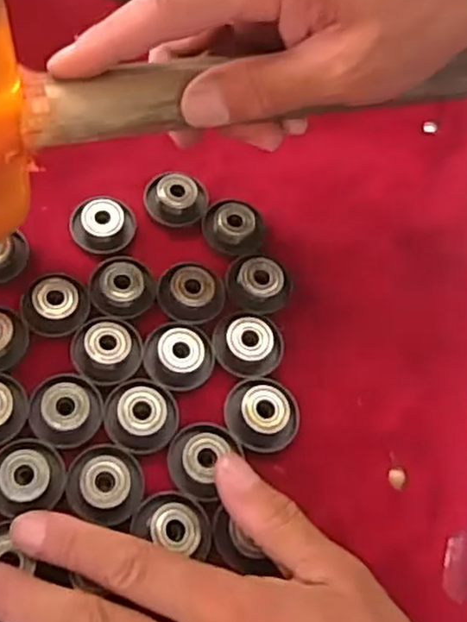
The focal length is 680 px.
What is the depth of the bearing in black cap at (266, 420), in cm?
30.3
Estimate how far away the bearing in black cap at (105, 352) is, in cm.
31.7
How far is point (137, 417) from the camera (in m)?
0.298
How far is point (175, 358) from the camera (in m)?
0.311
